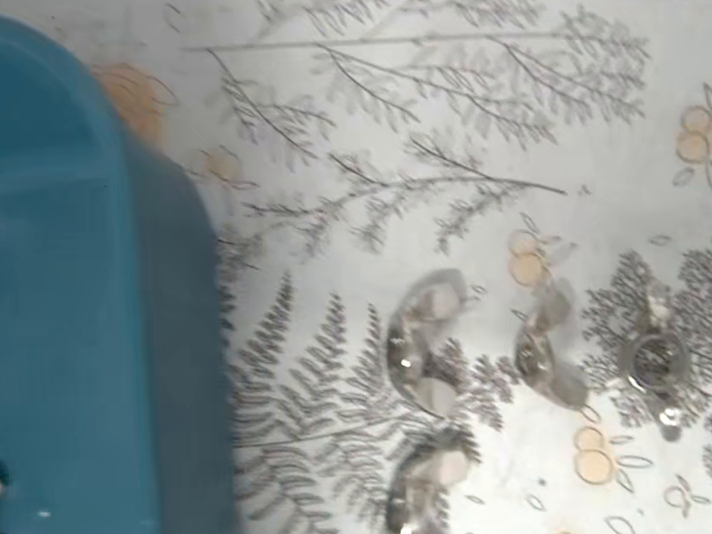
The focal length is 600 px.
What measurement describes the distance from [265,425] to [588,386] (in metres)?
0.103

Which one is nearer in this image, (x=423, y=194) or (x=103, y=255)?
(x=423, y=194)

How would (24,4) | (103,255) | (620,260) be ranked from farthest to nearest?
(24,4) > (103,255) > (620,260)

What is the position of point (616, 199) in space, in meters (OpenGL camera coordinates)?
(0.081, 0.019, -0.177)

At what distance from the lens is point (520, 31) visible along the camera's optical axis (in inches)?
7.54

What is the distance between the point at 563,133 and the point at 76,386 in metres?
0.179

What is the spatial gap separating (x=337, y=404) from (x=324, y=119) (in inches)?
3.45

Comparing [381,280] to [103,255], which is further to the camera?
[103,255]

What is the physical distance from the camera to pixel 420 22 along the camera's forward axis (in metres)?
0.201

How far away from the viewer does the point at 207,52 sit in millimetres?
220

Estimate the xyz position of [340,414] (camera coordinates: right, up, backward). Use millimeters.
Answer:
(-4, -44, -192)

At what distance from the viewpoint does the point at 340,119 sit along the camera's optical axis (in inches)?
8.03

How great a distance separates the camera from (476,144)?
191 mm

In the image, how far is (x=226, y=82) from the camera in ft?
0.710

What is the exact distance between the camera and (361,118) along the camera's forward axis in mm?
202

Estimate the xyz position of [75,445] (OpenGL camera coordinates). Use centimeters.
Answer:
(-9.2, -5.7, -21.2)

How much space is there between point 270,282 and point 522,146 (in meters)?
0.091

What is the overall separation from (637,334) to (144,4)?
0.646 ft

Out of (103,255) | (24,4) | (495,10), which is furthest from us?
(24,4)

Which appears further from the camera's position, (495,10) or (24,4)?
(24,4)

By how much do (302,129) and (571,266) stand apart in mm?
97

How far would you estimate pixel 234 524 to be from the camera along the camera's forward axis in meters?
0.186

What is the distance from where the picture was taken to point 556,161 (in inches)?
7.22
